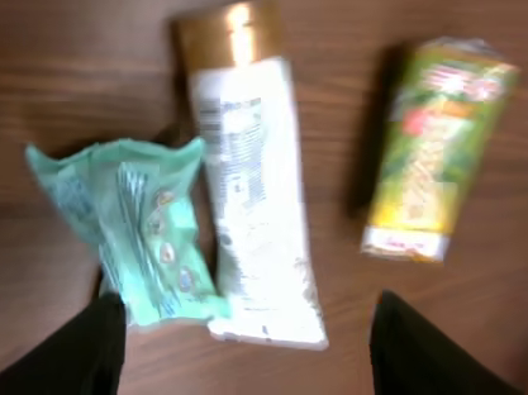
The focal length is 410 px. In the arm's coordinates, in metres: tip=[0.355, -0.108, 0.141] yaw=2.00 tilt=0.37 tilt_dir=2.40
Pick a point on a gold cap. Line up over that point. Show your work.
Gold cap: pixel (233, 37)
Going straight down, the gripper lands at: (152, 151)
Offset right in the picture ≈ 0.032 m
Offset up in the picture ≈ 0.060 m
Picture right, in the arm's axes = (cos(yaw), sin(yaw)) = (cos(2.00), sin(2.00)) = (-0.416, 0.909)
Picture up, in the arm's axes = (-sin(yaw), cos(yaw)) = (-0.909, -0.416)
Move = offset right × picture right + offset up × picture up = 0.032 × (-0.416, 0.909) + 0.060 × (-0.909, -0.416) = (-0.068, 0.004) m
Target = tip + move = (0.355, -0.108) + (-0.068, 0.004) = (0.287, -0.104) m
Distance to move = √((-0.068)² + 0.004²) = 0.068 m
Lined up before moving (within 0.02 m)? 0.068 ≥ 0.02, so no
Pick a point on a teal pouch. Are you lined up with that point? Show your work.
Teal pouch: pixel (137, 229)
Going straight down, the gripper lands at: (152, 151)
Offset right in the picture ≈ -0.015 m
Offset up in the picture ≈ -0.019 m
Picture right, in the arm's axes = (cos(yaw), sin(yaw)) = (cos(2.00), sin(2.00)) = (-0.416, 0.909)
Picture up, in the arm's axes = (-sin(yaw), cos(yaw)) = (-0.909, -0.416)
Move = offset right × picture right + offset up × picture up = -0.015 × (-0.416, 0.909) + (-0.019) × (-0.909, -0.416) = (0.024, -0.006) m
Target = tip + move = (0.355, -0.108) + (0.024, -0.006) = (0.379, -0.114) m
Distance to move = √(0.024² + (-0.006)²) = 0.025 m
Lined up (within 0.02 m)? 0.025 ≥ 0.02, so no
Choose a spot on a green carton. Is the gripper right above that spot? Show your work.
Green carton: pixel (432, 147)
Going straight down, the gripper lands at: (152, 151)
Offset right in the picture ≈ 0.156 m
Offset up in the picture ≈ 0.000 m
Picture right, in the arm's axes = (cos(yaw), sin(yaw)) = (cos(2.00), sin(2.00)) = (-0.416, 0.909)
Picture up, in the arm's axes = (-sin(yaw), cos(yaw)) = (-0.909, -0.416)
Move = offset right × picture right + offset up × picture up = 0.156 × (-0.416, 0.909) + 0.000 × (-0.909, -0.416) = (-0.065, 0.142) m
Target = tip + move = (0.355, -0.108) + (-0.065, 0.142) = (0.290, 0.034) m
Distance to move = √((-0.065)² + 0.142²) = 0.156 m
Lined up (within 0.02 m)? 0.156 ≥ 0.02, so no
